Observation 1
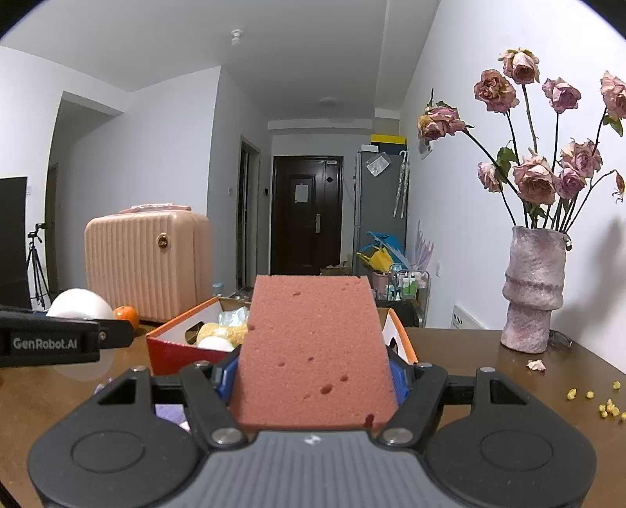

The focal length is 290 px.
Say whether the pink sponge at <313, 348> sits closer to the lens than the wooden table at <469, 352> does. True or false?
True.
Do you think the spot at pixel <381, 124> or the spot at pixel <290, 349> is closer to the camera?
The spot at pixel <290, 349> is nearer.
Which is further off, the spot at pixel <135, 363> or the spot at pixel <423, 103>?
The spot at pixel <423, 103> is more distant.
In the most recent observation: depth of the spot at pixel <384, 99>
I'd say 3.009 m.
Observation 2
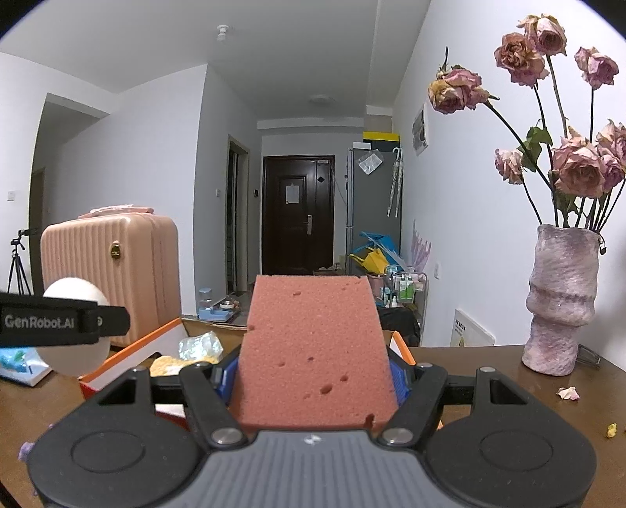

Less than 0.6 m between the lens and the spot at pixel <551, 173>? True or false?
True.
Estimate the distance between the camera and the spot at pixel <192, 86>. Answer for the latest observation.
2.299 m from the camera.
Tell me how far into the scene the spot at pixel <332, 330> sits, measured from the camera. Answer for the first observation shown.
It's 0.132 m away.
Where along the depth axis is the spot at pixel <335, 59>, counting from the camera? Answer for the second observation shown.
Roughly 2.335 m.
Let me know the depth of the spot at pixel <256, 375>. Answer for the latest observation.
It's about 0.111 m away.
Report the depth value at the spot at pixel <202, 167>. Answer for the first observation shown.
Looks like 2.603 m.
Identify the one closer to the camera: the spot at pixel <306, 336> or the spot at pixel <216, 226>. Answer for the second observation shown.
The spot at pixel <306, 336> is nearer.
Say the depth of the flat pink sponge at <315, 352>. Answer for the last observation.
Approximately 0.122 m.
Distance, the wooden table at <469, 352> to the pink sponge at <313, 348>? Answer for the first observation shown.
Looks like 0.466 m.
